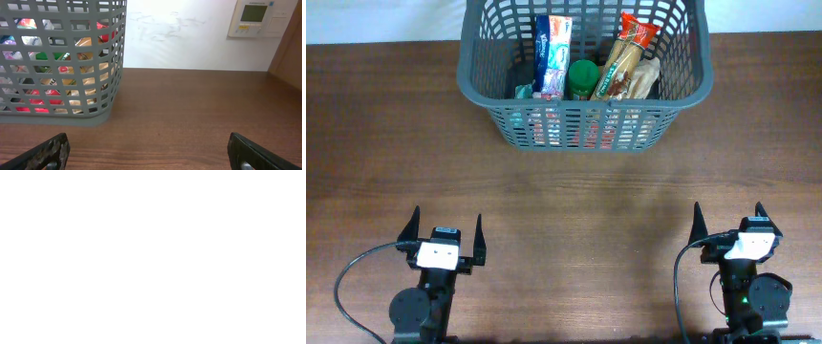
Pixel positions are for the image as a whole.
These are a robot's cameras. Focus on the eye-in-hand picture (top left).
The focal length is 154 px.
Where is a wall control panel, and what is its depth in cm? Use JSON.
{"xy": [257, 18], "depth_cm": 54.0}
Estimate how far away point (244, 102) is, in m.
0.437
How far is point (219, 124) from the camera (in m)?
0.355
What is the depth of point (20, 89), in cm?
26.5
